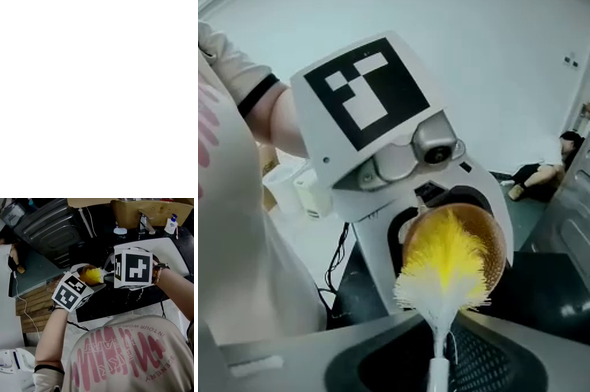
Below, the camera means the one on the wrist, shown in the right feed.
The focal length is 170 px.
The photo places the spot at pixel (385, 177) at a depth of 113 mm.
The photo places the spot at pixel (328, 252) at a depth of 1409 mm.
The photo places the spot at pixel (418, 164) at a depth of 117 mm.
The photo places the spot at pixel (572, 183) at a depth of 462 mm.
